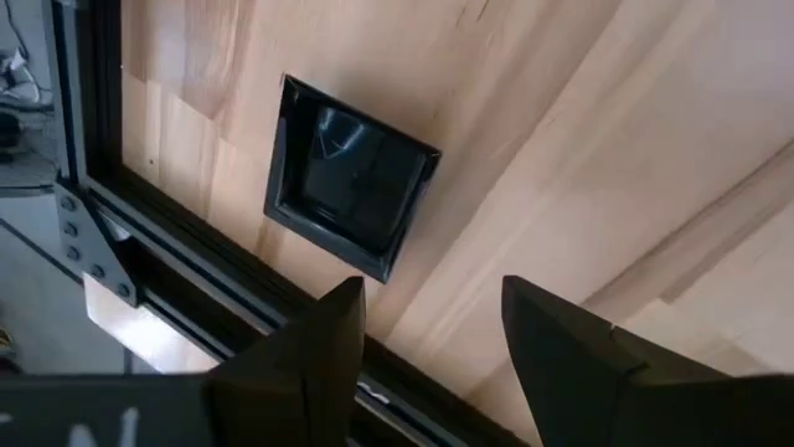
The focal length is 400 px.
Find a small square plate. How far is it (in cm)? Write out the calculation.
Location: (351, 168)
Edge pixels: (274, 147), (412, 217)
Apparent size = √((412 − 274)² + (217 − 147)²) = 155 px
Actual size ≈ 5.9 cm
Depth = focal length × actual size ÷ apparent size = 400 × 5.9 ÷ 155 = 15.2 cm
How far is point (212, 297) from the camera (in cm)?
22.7
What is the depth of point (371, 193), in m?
0.15
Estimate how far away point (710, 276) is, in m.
0.13
